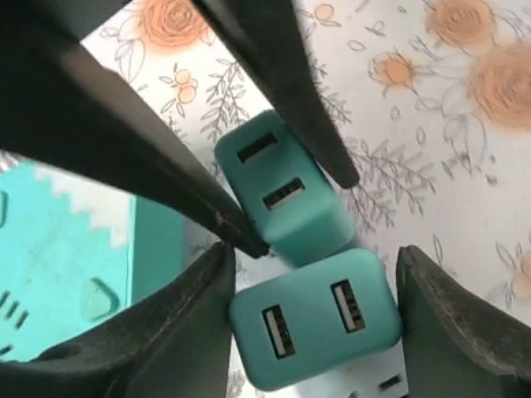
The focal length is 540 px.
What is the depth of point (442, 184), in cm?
22.2
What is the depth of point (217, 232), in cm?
13.8
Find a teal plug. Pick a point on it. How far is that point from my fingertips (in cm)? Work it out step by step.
Where the fingertips would meet: pixel (319, 256), depth ≈ 14.9 cm
Teal plug: pixel (325, 315), depth ≈ 12.5 cm
Forward = object depth - fingertip depth = 12.5 - 14.9 = -2.4 cm
Right of the fingertips ≈ 0.2 cm
Down from the fingertips ≈ 1.1 cm
Distance = √(forward² + right² + down²) = √((-2.4)² + 0.2² + 1.1²) = 2.6 cm
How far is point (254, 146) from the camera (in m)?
0.157
